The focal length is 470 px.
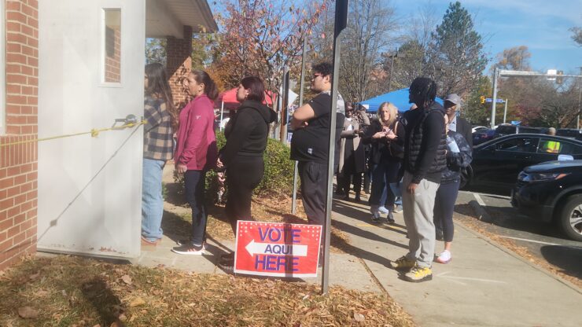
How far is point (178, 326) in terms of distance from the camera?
3.21m

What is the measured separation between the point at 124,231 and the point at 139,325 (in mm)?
1294

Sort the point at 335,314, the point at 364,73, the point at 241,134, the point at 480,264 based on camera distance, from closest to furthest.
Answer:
1. the point at 335,314
2. the point at 241,134
3. the point at 480,264
4. the point at 364,73

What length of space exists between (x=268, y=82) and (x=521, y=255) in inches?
310

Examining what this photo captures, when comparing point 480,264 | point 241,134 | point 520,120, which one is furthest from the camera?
point 520,120

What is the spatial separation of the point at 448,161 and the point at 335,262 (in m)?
1.75

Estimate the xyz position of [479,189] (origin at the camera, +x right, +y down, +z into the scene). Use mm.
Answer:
(4803, 652, 12086)

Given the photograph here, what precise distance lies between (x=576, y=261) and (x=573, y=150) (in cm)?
621

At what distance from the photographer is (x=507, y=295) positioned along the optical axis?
4.50 metres

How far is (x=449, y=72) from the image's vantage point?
27.3 metres

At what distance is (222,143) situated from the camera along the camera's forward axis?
7379 mm

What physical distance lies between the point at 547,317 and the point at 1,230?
4.54 metres

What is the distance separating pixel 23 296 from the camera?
11.0 feet

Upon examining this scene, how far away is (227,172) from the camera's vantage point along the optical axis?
14.8 feet

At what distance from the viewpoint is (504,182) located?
1134cm

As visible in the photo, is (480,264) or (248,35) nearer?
(480,264)

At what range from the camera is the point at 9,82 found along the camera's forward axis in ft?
12.5

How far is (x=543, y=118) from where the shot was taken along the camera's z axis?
155 feet

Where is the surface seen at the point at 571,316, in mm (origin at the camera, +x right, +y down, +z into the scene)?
(2417, 1319, 4086)

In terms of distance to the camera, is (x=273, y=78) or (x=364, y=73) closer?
(x=273, y=78)

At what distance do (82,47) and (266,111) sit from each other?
1.70 meters

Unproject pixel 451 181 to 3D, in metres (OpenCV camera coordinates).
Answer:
(1.84, 0.20, 5.46)

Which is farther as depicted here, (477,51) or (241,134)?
(477,51)
